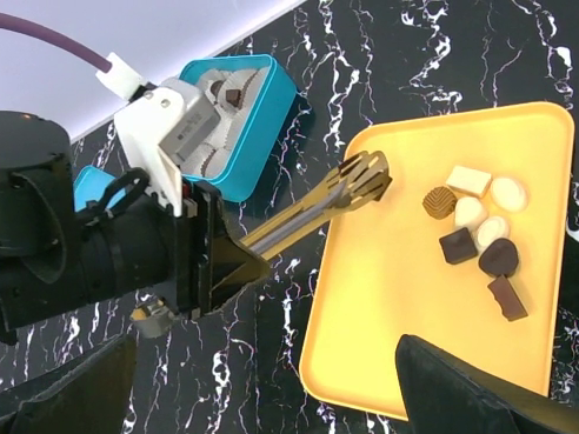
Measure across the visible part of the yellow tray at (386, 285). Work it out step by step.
Real size ≈ 22.0 cm
Opposite edges: (326, 245), (559, 269)
Apparent size = √((559 − 326)² + (269 − 245)²) = 234 px
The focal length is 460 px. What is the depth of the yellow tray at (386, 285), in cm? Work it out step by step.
Distance from the camera = focal length × real size / apparent size = 460 × 22.0 / 234 = 43.2 cm
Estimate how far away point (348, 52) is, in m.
0.590
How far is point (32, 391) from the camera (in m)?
0.097
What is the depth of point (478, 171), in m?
0.427
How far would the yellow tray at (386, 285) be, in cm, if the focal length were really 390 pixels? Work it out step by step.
Distance from the camera = focal length × real size / apparent size = 390 × 22.0 / 234 = 36.7 cm
